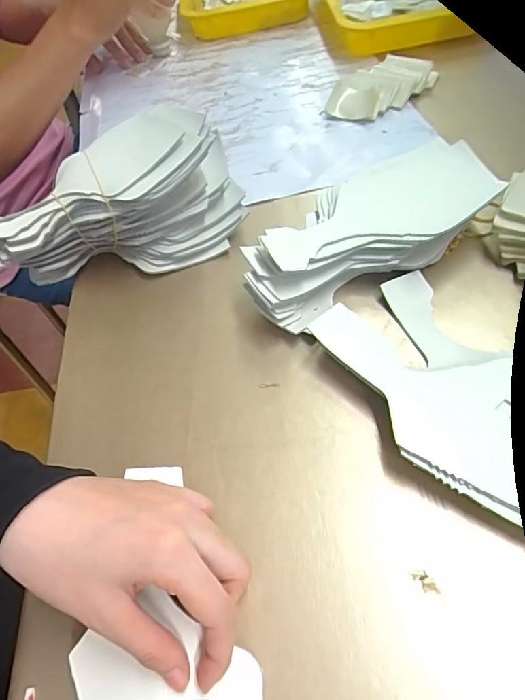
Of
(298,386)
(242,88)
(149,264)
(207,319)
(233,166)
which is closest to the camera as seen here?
(298,386)

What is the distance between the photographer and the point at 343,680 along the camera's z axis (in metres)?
0.220

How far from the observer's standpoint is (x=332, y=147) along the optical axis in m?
0.445

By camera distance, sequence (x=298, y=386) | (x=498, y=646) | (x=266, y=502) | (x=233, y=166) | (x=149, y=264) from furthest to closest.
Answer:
1. (x=233, y=166)
2. (x=149, y=264)
3. (x=298, y=386)
4. (x=266, y=502)
5. (x=498, y=646)

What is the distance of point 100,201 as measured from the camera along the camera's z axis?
0.362 meters

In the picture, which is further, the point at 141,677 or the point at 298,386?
the point at 298,386

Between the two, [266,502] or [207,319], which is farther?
[207,319]

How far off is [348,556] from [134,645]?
11.6 centimetres

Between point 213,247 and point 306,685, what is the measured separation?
31.7 centimetres

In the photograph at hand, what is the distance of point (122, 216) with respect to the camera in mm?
367

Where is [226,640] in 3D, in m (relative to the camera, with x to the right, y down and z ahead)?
(-0.017, 0.135, 0.211)

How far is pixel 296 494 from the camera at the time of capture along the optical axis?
0.899 ft

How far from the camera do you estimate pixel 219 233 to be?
40.2cm

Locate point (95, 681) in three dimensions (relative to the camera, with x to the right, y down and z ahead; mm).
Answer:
(-85, 168, 230)

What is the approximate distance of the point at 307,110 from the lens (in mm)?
505

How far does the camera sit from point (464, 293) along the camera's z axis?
1.109 ft

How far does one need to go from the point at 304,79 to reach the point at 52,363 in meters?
1.068

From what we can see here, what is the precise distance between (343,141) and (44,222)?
0.955ft

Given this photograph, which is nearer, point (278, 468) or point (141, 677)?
point (141, 677)

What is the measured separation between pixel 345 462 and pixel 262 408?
67mm

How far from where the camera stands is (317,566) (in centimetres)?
25.0

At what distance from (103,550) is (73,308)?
23.7 cm

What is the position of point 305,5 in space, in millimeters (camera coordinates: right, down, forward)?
(56, -445, 585)
